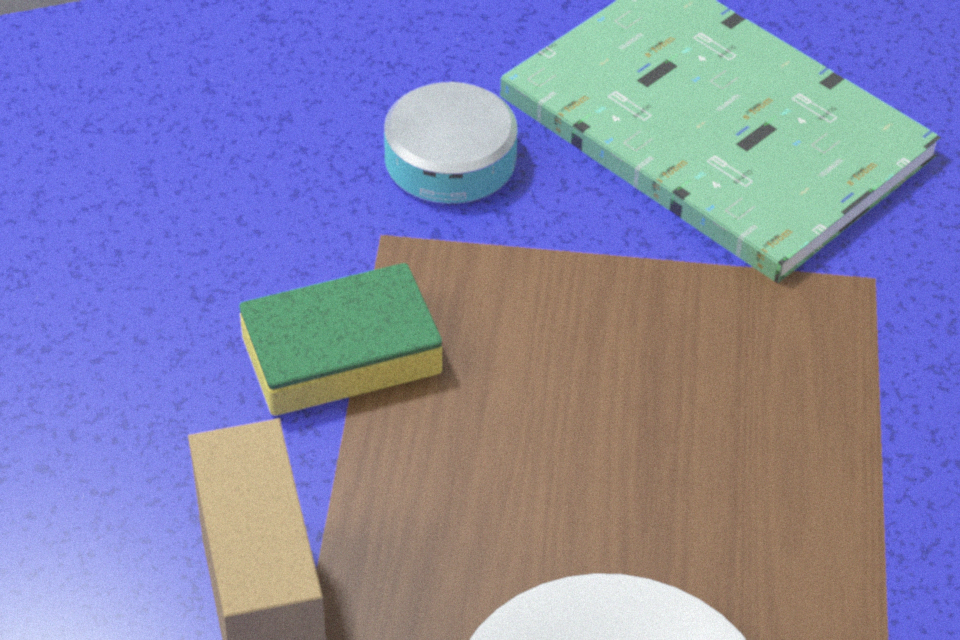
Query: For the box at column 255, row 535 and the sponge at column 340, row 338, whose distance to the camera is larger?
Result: sponge
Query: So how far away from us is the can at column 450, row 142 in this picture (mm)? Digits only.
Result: 1299
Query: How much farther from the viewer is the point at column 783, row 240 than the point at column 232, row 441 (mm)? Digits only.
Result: 213
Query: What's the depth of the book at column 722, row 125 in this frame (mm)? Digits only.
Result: 1339
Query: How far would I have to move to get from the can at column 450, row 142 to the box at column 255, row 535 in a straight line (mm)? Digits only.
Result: 368
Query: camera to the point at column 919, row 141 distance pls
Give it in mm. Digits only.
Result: 1333
